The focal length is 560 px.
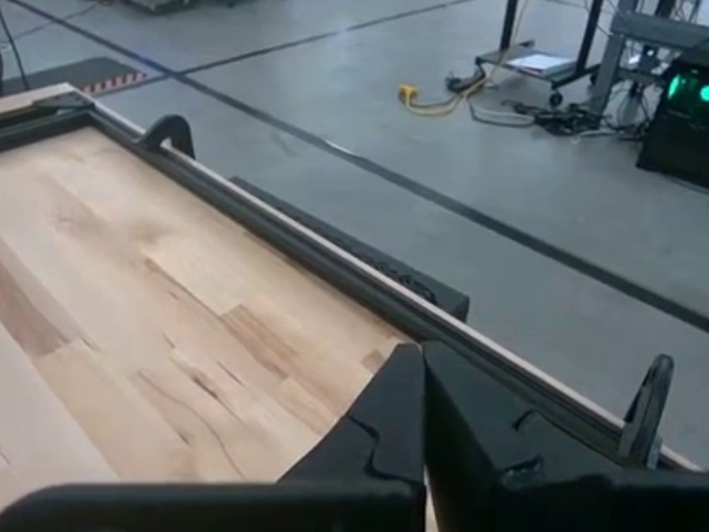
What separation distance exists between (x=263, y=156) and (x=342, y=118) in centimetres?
55.2

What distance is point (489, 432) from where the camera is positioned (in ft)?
0.23

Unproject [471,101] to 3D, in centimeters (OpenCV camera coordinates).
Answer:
(65.0, -91.1, 308.6)

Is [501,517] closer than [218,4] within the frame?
Yes

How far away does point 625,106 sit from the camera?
2.86 metres

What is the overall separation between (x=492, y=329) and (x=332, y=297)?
1268mm

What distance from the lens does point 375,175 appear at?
238.9cm

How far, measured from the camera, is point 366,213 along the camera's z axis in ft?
7.07

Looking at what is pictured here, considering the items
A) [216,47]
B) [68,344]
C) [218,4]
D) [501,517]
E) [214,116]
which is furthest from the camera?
[218,4]

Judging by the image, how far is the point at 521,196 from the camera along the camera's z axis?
90.29 inches

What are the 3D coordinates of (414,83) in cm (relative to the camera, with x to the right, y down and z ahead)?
(35.2, -105.7, 324.7)

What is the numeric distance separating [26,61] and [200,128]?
5.140 ft

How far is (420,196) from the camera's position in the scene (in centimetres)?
227.0

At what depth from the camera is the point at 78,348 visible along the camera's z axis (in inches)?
17.14

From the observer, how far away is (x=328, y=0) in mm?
4629

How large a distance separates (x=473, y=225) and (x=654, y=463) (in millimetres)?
1802

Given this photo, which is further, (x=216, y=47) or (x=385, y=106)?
(x=216, y=47)

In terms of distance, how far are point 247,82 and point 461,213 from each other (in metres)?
1.68

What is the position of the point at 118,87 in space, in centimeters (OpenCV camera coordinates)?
(-131.5, -99.4, 311.5)

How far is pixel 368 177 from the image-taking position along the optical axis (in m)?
2.38

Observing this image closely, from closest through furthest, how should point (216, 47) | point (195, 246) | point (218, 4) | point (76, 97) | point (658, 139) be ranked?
point (195, 246) < point (76, 97) < point (658, 139) < point (216, 47) < point (218, 4)

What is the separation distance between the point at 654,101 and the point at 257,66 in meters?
2.22

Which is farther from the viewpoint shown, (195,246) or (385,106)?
(385,106)
